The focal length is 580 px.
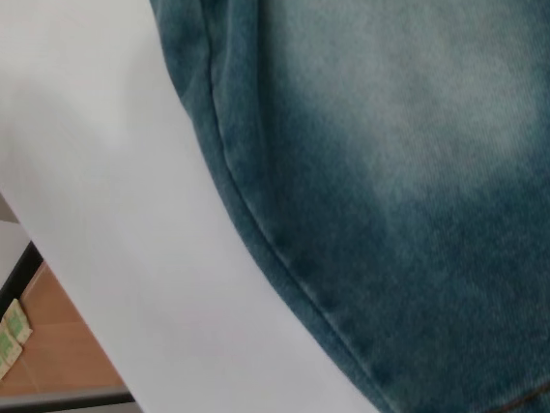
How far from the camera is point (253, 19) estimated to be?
0.27 m

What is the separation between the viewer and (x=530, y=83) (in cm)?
20.1

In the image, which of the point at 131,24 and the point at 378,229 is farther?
the point at 131,24

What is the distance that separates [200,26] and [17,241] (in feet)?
3.40

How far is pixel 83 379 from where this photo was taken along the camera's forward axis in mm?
1131

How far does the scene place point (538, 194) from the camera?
0.19 meters

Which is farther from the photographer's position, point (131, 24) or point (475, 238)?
point (131, 24)

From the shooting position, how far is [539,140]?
0.643 feet

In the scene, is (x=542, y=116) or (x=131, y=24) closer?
(x=542, y=116)

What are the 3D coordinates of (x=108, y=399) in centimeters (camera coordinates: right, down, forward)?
(-17.7, 20.7, 63.6)

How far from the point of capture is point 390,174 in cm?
22.3

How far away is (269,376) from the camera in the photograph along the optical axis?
0.24m

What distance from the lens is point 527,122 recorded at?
19.9cm

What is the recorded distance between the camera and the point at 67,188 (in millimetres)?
335

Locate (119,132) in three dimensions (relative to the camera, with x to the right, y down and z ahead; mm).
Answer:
(-84, -40, 318)

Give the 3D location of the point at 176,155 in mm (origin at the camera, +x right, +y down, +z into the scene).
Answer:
(-49, -26, 292)

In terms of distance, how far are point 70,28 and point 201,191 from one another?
15.6 centimetres

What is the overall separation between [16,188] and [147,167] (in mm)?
109

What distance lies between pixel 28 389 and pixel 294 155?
1157mm

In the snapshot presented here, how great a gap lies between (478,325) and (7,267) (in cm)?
119.2

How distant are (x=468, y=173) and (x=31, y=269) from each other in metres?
1.19
